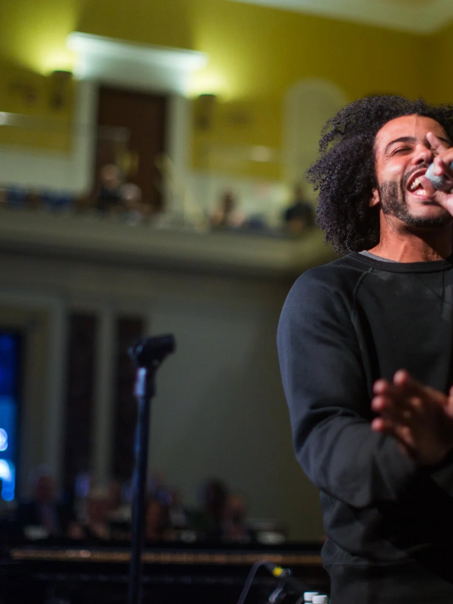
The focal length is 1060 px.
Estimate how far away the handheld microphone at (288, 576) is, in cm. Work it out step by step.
Edge pixels: (269, 562), (302, 593)
True size parallel to the image plane ≈ 14.9 cm
Apparent size = √((302 − 269)² + (593 − 562)²) = 45 px
Distance = focal length × true size ÷ apparent size = 1060 × 14.9 ÷ 45 = 351.0 cm
